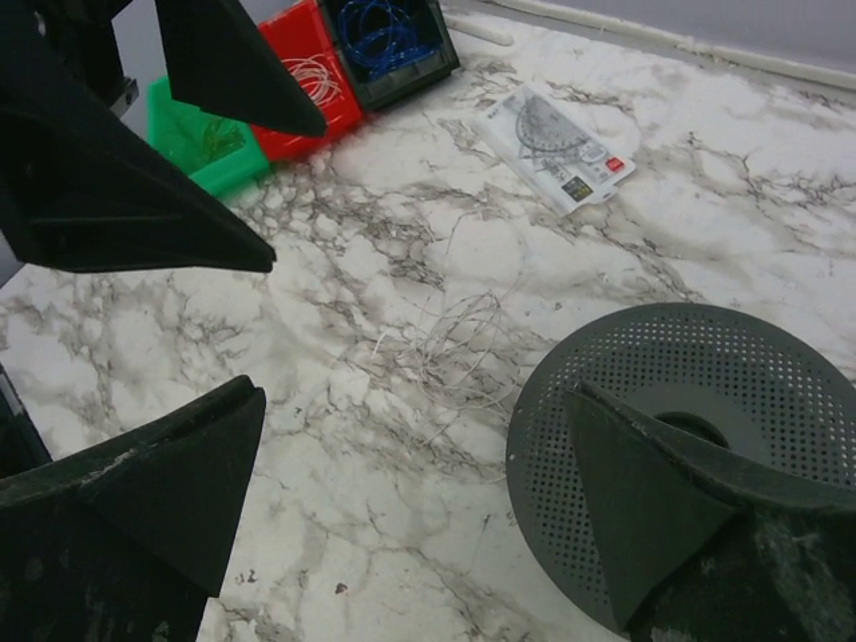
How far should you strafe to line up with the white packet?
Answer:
right 5.4 inches
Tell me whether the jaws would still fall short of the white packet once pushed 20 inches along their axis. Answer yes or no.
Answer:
no
